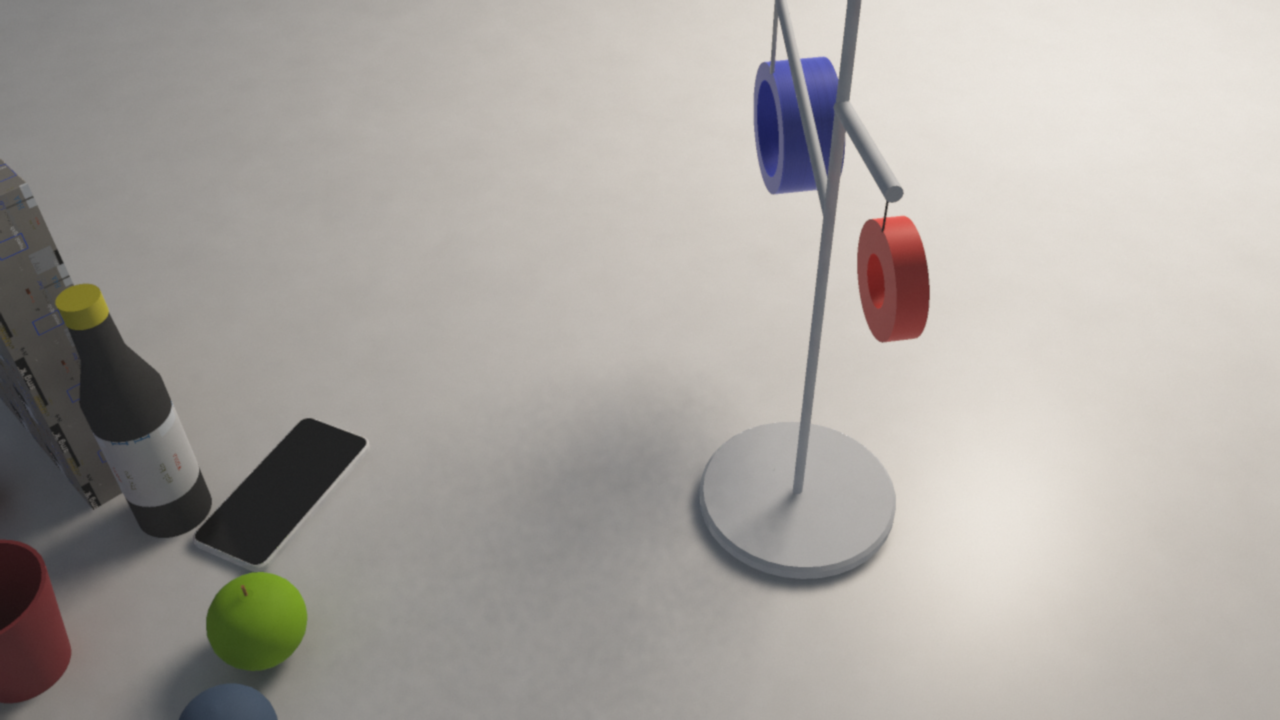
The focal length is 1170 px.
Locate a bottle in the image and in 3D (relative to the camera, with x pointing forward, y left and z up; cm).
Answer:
(134, 421), at (86.4, 37.2, -4.5)

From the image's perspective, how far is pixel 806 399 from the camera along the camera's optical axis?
0.880 metres

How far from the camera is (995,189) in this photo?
1.280 metres

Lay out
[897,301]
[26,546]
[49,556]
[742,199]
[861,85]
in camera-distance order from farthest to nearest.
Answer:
[861,85] > [742,199] > [49,556] > [26,546] > [897,301]

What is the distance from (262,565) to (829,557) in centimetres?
44.4

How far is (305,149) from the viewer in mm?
1360

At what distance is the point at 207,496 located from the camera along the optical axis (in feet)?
3.172

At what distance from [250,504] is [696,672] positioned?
394mm

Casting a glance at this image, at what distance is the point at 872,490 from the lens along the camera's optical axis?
3.140ft

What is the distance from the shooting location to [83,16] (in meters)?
1.608

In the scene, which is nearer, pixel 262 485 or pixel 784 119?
pixel 784 119

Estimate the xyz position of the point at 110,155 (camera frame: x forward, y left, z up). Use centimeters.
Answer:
(135.8, 61.3, 23.7)

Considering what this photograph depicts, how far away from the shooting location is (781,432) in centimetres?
100.5

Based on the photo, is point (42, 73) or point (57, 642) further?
point (42, 73)

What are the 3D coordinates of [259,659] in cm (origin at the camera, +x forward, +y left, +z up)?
(82.8, 26.9, -21.1)

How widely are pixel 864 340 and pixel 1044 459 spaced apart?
20.1 centimetres

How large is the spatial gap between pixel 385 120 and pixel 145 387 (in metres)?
0.623

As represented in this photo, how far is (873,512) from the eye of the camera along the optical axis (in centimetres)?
94.0
